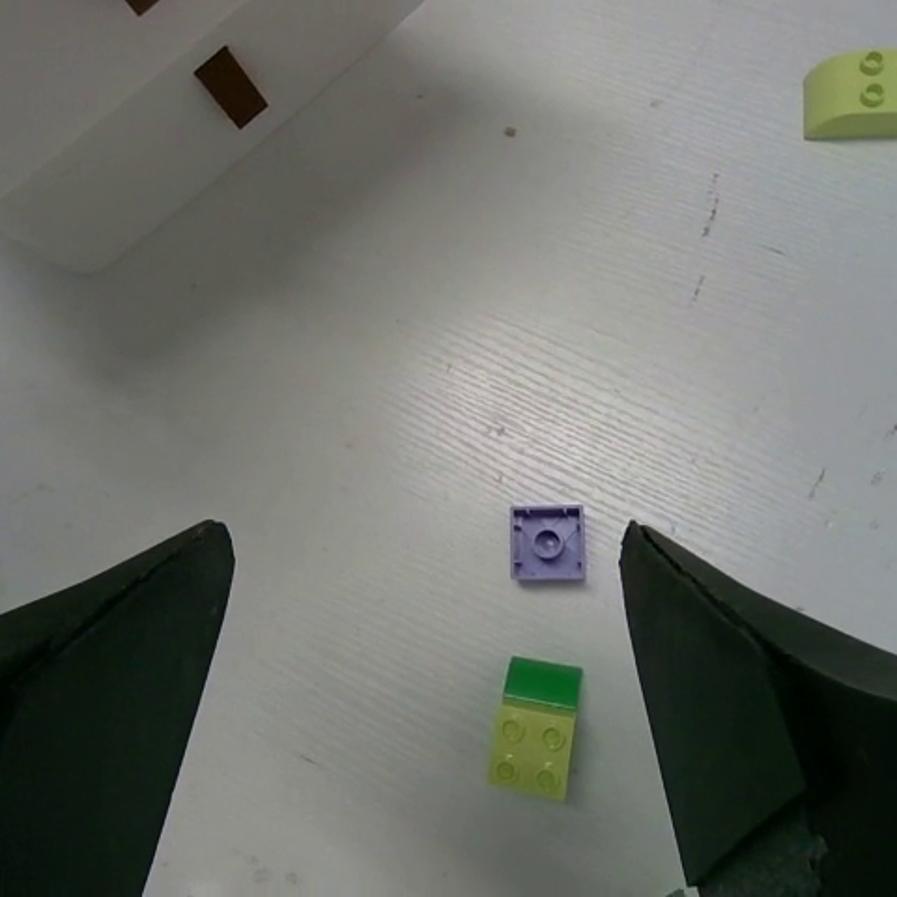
Scanning the photo bottom row first and moving up, which gets encountered later, the dark green lego at (533,681) or the pale yellow-green lego at (864,92)?
Answer:
The pale yellow-green lego
If the camera pans left, will the pale yellow-green lego at (864,92) drift toward the middle of the frame?
Answer:
No
Which side of the pale yellow-green lego at (864,92), right or left, should a spoon go if it must sit between the pale yellow-green lego at (864,92) and the dark green lego at (533,681) in the picture?
Answer:
Left
